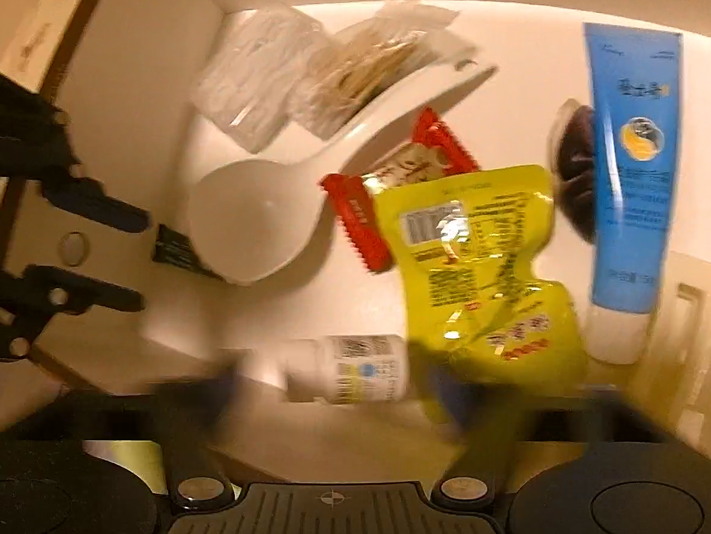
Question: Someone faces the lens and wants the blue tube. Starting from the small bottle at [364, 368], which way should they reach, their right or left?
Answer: Left.

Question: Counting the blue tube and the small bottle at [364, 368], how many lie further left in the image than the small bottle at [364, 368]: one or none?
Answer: None.

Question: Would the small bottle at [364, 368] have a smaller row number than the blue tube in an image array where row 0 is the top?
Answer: No.

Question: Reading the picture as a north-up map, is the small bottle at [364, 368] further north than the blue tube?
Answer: No.

